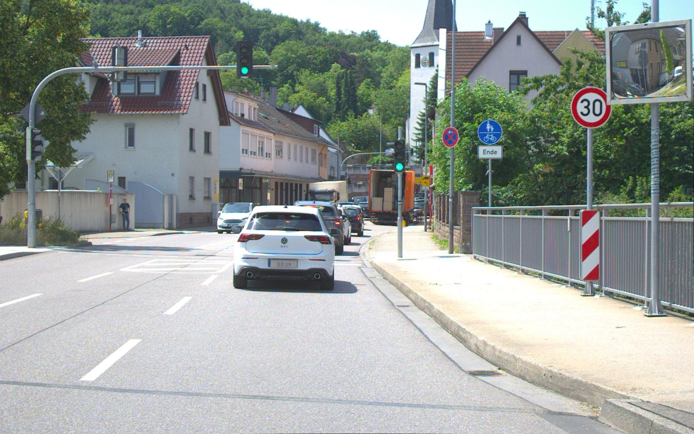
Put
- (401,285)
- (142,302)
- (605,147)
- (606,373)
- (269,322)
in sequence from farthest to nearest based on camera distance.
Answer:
1. (605,147)
2. (401,285)
3. (142,302)
4. (269,322)
5. (606,373)

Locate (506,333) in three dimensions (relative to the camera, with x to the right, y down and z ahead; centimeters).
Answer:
(169, 125, 1288)

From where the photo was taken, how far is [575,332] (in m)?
12.9

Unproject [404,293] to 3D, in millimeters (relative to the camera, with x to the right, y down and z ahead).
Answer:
(1008, 1362, 20883)

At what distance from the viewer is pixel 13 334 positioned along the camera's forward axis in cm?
1329

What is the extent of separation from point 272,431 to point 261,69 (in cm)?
2733

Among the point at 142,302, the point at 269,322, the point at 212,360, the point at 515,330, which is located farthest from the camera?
the point at 142,302

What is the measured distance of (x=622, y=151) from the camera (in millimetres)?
33831

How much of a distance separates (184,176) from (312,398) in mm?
64574

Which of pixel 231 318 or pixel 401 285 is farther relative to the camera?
pixel 401 285

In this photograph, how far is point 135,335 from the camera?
13.5m

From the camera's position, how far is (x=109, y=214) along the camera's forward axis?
60877 mm

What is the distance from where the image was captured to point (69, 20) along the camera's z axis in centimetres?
3971

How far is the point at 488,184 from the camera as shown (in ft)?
123

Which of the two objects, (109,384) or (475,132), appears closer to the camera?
(109,384)

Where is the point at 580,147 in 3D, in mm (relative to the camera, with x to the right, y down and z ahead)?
(6519, -1777, 34198)

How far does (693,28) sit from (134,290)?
10.2 metres

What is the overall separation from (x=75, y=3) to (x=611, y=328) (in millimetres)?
31572

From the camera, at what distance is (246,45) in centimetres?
3451

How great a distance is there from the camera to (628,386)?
906cm

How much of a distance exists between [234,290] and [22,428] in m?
12.5

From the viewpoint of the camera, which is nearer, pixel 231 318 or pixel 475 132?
pixel 231 318

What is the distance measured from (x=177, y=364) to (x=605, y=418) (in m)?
4.23
